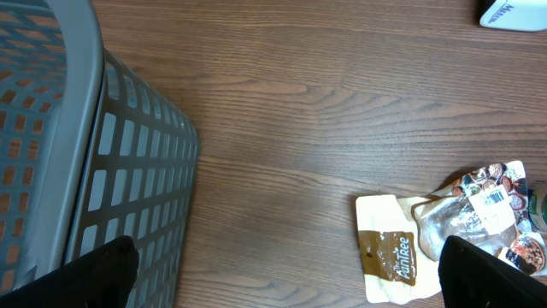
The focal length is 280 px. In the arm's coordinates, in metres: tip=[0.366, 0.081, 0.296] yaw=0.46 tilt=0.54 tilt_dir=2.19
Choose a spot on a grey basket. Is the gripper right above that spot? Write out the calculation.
Grey basket: at (99, 148)
Spot straight below the gripper: (293, 195)
Offset right in the picture ≈ -0.111 m
Offset up in the picture ≈ 0.042 m
Picture right, in the arm's axes = (cos(yaw), sin(yaw)) = (cos(0.46), sin(0.46)) = (0.896, 0.444)
Picture up, in the arm's axes = (-sin(yaw), cos(yaw)) = (-0.444, 0.896)
Move = offset right * picture right + offset up * picture up = -0.111 * (0.896, 0.444) + 0.042 * (-0.444, 0.896) = (-0.118, -0.012) m
New position = tip + move = (0.366, 0.081) + (-0.118, -0.012) = (0.248, 0.069) m
Distance to move = sqrt((-0.118)^2 + (-0.012)^2) = 0.119 m
Lined up (within 0.02 m)? 0.119 >= 0.02, so no
